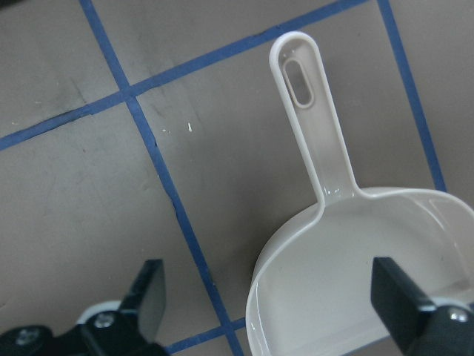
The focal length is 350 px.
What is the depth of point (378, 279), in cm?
13.6
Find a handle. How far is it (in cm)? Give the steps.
Pixel: (295, 57)
Opposite edges: (291, 125), (335, 110)
Size in pixels = √((335 - 291)² + (125 - 110)²) = 46 px
Real size ≈ 3.0 cm
Depth = focal length · real size / size in pixels = 350 · 3.0 / 46 = 22.8 cm
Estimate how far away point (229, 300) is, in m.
0.335
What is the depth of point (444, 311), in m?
0.099
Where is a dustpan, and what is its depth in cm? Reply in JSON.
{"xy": [309, 308], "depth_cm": 33.5}
